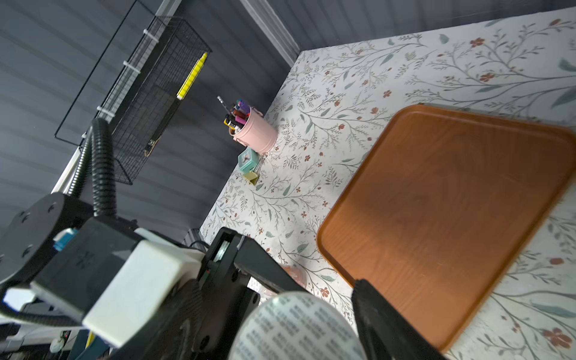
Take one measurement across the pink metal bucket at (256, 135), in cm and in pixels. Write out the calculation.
True size ≈ 9.0 cm
Opposite edges: (245, 146), (266, 122)
Size in the image = √((266 - 245)² + (146 - 122)²) = 32 px
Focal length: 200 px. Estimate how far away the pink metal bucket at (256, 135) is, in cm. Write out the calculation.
Distance = focal length · true size / size in the image = 200 · 9.0 / 32 = 56.2 cm
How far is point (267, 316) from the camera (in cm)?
8.2
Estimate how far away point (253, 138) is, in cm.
58.0
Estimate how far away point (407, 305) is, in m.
0.273
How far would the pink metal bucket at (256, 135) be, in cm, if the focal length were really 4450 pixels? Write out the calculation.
Distance = focal length · true size / size in the image = 4450 · 9.0 / 32 = 1251.6 cm
